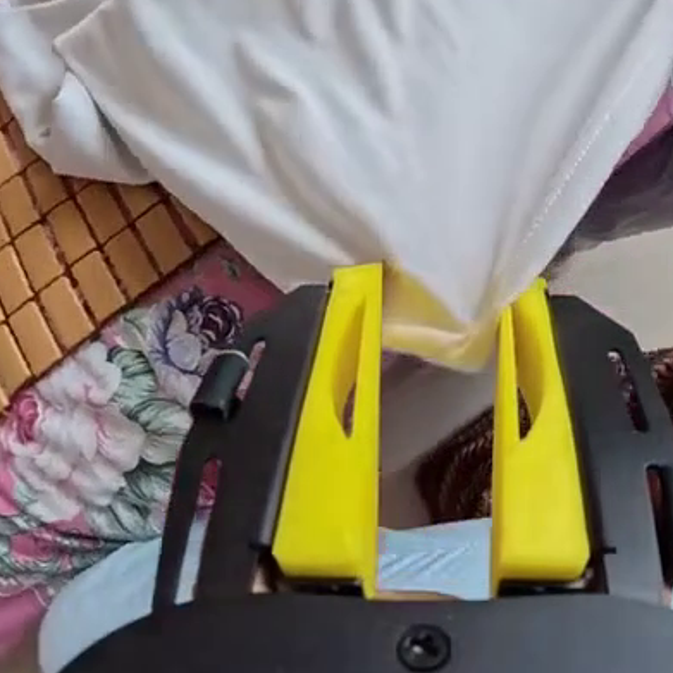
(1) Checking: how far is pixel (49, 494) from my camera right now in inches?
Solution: Roughly 11.4 in.
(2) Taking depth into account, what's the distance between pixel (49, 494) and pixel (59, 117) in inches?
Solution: Roughly 9.1 in.
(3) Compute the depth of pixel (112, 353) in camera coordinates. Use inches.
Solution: Roughly 11.5 in.
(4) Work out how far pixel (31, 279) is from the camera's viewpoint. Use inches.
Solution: Roughly 11.4 in.
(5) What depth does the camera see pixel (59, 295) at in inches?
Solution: Roughly 11.4 in.
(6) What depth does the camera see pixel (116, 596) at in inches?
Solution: Roughly 10.4 in.
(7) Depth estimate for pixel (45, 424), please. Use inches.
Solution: Roughly 11.2 in.
